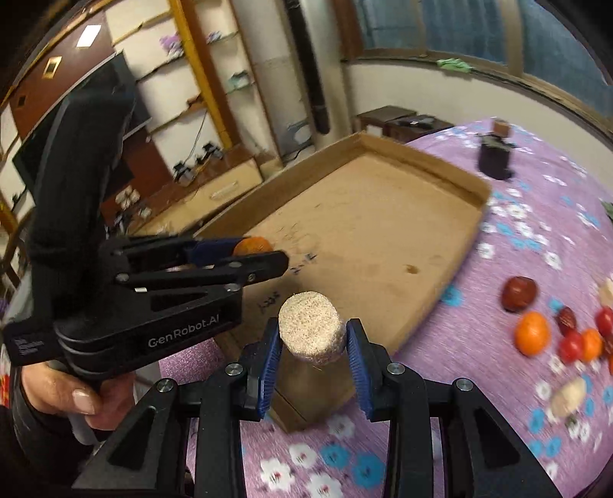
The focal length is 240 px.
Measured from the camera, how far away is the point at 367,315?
0.182 meters

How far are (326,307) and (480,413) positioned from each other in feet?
0.260

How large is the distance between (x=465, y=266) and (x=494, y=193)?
0.154 m

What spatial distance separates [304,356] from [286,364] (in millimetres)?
80

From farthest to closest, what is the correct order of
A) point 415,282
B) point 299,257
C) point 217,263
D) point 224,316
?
1. point 299,257
2. point 415,282
3. point 217,263
4. point 224,316

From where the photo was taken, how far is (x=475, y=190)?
0.218m

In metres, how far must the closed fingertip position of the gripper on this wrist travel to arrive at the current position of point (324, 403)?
0.066

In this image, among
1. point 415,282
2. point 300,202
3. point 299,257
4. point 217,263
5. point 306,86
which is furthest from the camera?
point 306,86

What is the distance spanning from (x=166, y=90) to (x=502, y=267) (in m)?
2.040

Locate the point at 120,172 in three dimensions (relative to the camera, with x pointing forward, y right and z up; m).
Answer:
(1.269, -1.496, 0.708)

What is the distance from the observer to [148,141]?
1298mm

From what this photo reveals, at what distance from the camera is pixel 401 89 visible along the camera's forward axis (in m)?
1.219

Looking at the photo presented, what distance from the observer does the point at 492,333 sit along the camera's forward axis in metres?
0.147

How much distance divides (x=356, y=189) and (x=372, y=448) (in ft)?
0.877

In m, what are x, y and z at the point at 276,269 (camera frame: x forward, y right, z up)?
(0.158, -0.025, -0.004)

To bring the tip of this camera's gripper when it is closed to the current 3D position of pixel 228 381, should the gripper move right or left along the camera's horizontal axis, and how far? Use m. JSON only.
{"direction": "left", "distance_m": 0.029}

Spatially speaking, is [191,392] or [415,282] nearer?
[191,392]

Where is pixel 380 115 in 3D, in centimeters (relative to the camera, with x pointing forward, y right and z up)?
(123.4, 42.5, 93.3)

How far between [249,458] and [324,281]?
16.0 centimetres

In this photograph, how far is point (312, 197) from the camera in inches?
10.98

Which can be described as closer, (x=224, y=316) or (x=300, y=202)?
(x=224, y=316)

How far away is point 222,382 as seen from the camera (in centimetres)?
6.7

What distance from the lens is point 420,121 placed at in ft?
3.458

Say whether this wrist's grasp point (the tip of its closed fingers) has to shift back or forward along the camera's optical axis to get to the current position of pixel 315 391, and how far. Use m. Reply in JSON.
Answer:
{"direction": "forward", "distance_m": 0.024}

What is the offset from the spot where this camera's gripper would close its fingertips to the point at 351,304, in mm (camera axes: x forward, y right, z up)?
(60, 30, 3)

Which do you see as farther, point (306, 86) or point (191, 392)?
point (306, 86)

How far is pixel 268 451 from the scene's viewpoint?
0.126m
